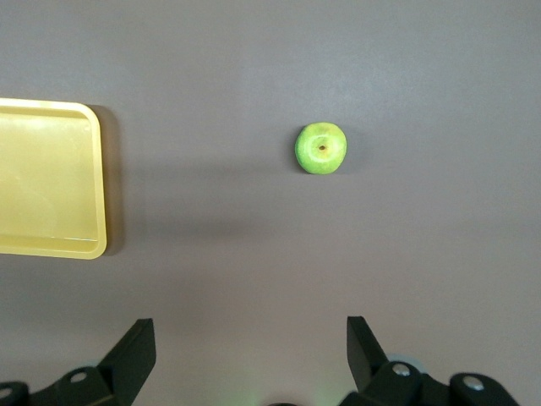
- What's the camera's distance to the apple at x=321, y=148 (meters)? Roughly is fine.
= 0.47
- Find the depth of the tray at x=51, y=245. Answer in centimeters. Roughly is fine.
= 57
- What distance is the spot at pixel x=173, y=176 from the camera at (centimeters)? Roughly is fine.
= 55
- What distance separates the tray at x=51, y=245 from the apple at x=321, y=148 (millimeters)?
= 495
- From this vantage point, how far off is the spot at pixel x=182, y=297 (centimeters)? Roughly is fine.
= 61
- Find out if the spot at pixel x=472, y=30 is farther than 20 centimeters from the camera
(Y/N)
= Y
